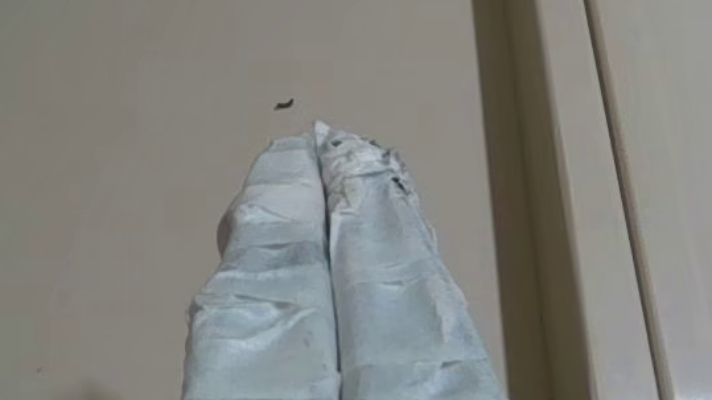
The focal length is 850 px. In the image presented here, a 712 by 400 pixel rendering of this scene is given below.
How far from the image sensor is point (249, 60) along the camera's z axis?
28.5 cm

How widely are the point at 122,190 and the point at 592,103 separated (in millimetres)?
147

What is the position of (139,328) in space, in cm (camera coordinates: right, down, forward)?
(-6.2, 3.6, 23.6)

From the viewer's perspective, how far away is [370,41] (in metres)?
0.295

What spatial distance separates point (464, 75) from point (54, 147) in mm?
138

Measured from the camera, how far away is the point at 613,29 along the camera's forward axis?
0.285 m

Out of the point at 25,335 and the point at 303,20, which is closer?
the point at 25,335

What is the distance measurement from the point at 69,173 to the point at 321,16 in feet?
0.340

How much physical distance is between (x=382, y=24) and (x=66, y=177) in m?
0.121

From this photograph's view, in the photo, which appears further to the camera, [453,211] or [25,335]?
[453,211]

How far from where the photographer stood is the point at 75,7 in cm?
28.8

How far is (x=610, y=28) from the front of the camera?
11.24 inches

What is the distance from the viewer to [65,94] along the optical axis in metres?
0.270

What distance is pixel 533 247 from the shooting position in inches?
10.44

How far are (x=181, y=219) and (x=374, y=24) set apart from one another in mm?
100

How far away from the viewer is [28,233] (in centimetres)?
24.5

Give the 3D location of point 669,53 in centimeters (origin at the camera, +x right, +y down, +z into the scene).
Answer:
(10.6, -5.0, 30.6)

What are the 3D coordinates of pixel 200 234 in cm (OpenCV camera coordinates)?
(-4.8, 1.0, 25.2)

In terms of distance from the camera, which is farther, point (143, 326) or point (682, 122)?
point (682, 122)

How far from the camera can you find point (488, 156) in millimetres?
279

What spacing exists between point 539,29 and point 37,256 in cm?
17.2
